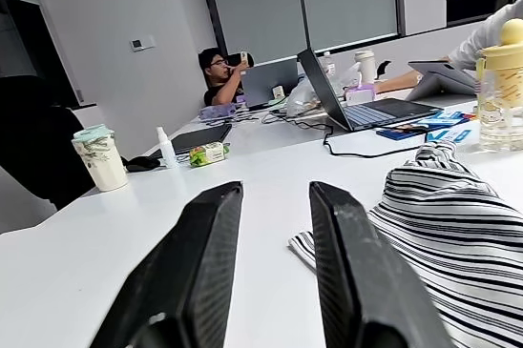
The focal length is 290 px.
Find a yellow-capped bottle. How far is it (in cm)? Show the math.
Position in the image: (511, 85)
Endpoints: (505, 150), (511, 19)
Size in pixels = sqrt((511 - 505)**2 + (150 - 19)**2) = 131 px
True size ~ 19.4 cm
Distance from the camera = focal length * true size / size in pixels = 290 * 19.4 / 131 = 42.9 cm
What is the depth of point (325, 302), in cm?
6.9
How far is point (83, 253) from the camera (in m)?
0.449
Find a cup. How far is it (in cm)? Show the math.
Position in the image: (101, 156)
Endpoints: (89, 127), (110, 190)
Size in pixels = sqrt((110 - 89)**2 + (190 - 127)**2) = 66 px
True size ~ 15.1 cm
Distance from the camera = focal length * true size / size in pixels = 290 * 15.1 / 66 = 66.3 cm
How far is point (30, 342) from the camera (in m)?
0.292
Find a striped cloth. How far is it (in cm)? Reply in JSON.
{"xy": [473, 217], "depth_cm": 26.5}
